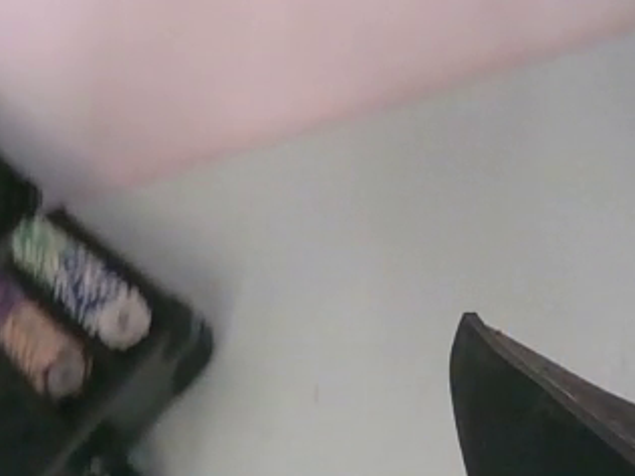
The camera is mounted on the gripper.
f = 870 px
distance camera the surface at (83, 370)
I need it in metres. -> approx. 0.567m
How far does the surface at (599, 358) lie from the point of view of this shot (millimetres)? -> approx. 484mm
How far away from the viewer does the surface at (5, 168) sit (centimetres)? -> approx. 68.0cm
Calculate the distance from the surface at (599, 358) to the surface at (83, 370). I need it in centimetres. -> approx. 31.8cm
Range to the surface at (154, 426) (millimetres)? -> approx. 576mm
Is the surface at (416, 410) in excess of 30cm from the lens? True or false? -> true
